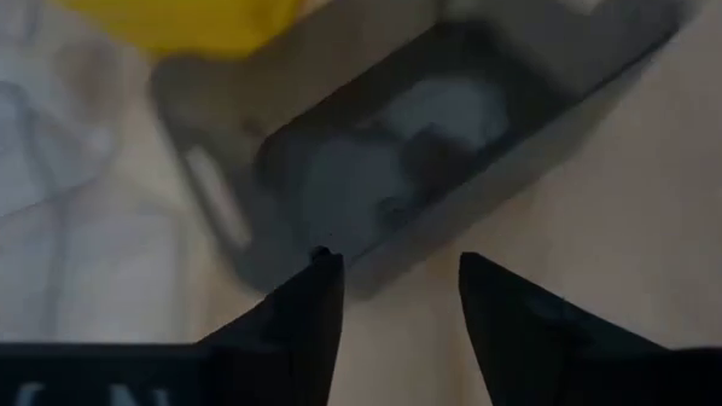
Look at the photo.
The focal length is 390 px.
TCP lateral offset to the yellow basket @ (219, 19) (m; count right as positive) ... -0.10
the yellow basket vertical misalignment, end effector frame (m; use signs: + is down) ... -0.08
